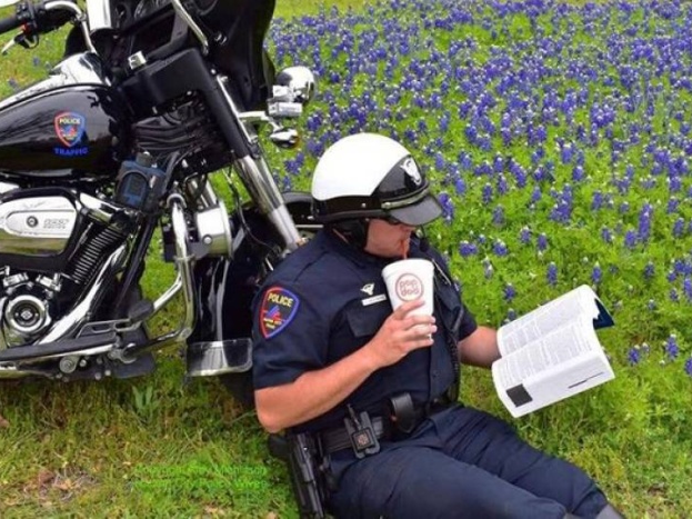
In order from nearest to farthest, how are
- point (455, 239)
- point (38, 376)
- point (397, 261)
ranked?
point (397, 261) < point (38, 376) < point (455, 239)

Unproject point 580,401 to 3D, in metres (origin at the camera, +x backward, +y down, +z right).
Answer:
(-4.32, 0.60, 0.99)

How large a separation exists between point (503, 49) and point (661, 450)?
5.41 m

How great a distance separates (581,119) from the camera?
694 centimetres

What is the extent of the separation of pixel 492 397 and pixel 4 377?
2.03 meters

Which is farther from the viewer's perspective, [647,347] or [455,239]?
[455,239]

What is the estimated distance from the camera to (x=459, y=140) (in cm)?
670

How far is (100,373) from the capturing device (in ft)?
13.3

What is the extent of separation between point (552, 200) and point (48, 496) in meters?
3.12

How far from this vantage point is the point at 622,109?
714 centimetres

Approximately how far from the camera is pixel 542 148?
21.0 feet

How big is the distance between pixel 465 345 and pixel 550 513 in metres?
0.97

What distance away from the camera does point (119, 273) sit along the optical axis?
3989 mm

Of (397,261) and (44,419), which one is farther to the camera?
(44,419)

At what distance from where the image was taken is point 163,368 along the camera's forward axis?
185 inches

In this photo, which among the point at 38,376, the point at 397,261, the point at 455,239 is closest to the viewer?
the point at 397,261

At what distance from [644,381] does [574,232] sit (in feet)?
3.61

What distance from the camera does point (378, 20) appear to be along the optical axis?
10305mm

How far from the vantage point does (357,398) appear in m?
3.59

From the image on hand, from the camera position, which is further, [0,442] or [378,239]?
[0,442]

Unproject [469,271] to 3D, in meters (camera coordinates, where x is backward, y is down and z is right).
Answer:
(-5.13, 0.06, 0.62)

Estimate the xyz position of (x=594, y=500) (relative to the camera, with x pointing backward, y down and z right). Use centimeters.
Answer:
(-348, 82, 85)

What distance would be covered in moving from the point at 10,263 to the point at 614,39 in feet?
21.8
